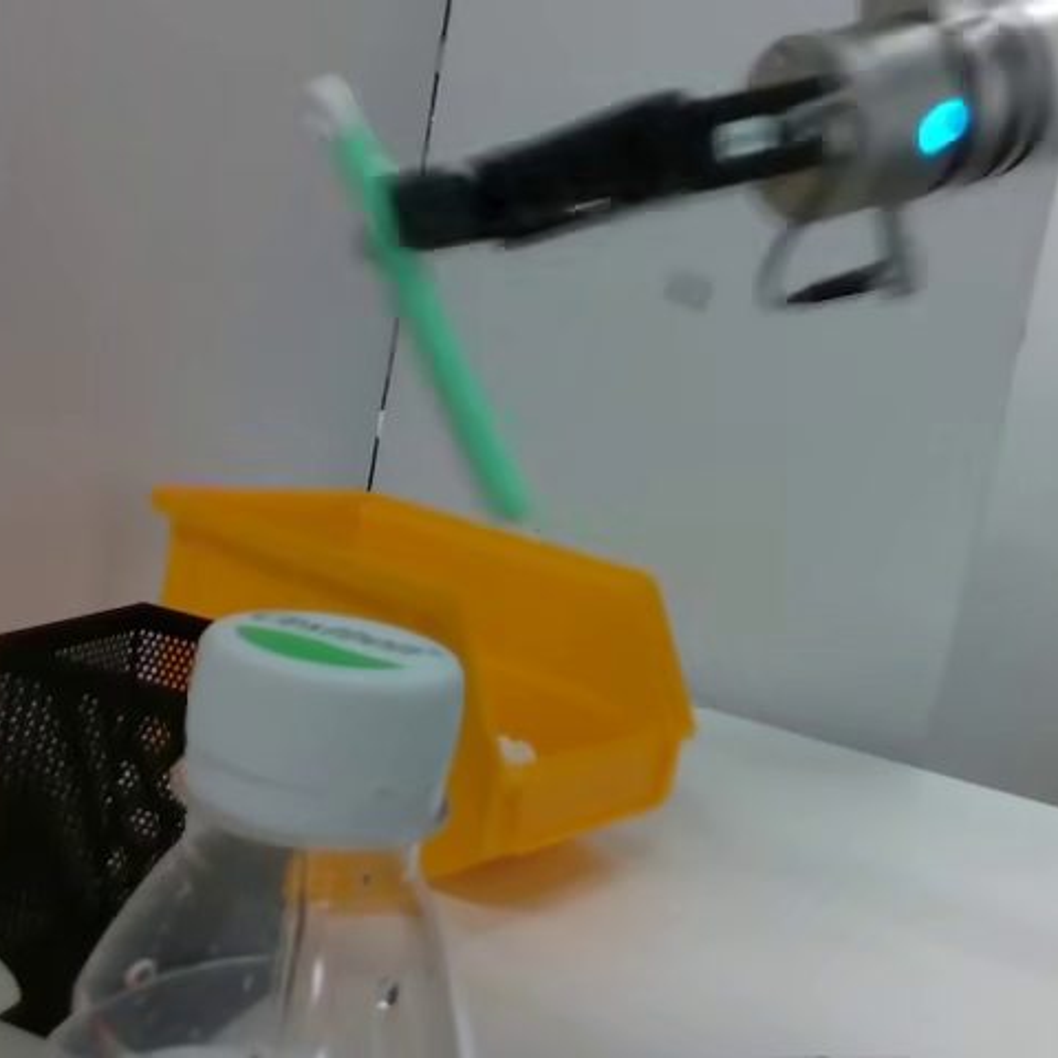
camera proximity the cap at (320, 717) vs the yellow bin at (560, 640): cap
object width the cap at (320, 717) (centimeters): 2.9
